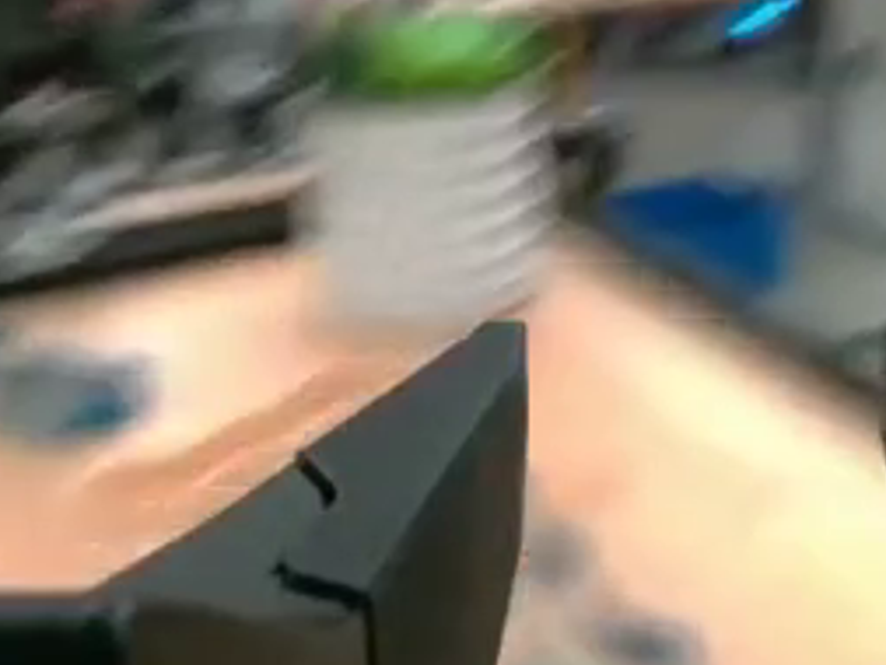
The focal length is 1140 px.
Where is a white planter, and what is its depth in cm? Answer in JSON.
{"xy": [432, 169], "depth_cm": 58.6}
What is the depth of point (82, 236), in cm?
72.2
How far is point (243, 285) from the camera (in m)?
0.69
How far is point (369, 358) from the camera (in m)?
0.59
